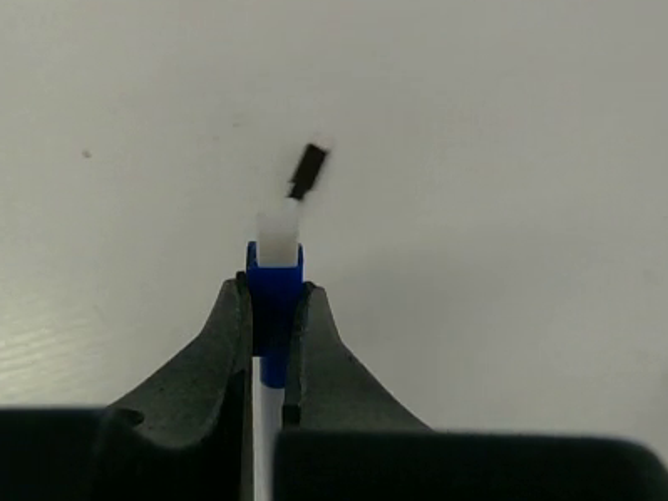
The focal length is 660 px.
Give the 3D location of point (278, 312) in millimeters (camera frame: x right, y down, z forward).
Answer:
(-10, 11, 123)

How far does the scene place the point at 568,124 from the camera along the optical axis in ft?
1.41

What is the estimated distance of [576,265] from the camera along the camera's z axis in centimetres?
41.5

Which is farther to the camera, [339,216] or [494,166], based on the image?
[494,166]

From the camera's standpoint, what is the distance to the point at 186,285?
1.117 ft

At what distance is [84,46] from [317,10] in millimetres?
135

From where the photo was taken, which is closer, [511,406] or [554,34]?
[511,406]

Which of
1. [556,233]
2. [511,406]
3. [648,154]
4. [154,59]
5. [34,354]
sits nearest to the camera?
[34,354]

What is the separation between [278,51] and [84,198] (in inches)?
5.41

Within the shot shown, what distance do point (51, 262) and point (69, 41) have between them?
118 mm

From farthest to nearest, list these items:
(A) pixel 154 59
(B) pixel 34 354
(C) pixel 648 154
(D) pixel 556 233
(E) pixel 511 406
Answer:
1. (C) pixel 648 154
2. (D) pixel 556 233
3. (E) pixel 511 406
4. (A) pixel 154 59
5. (B) pixel 34 354

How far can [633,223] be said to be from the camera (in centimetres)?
43.3

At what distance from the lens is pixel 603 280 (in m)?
0.42

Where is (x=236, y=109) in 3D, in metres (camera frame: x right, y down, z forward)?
(-0.054, -0.079, 0.361)

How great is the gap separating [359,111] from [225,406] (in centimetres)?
31.9

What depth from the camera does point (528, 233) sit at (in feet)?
1.34

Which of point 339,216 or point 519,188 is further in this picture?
point 519,188

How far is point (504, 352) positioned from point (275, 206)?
160mm

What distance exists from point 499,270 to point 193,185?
0.19m

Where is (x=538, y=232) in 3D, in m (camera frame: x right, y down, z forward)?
(0.126, -0.012, 0.410)

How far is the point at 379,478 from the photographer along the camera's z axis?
0.03 metres

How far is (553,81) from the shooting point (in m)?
0.43

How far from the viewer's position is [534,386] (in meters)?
0.39
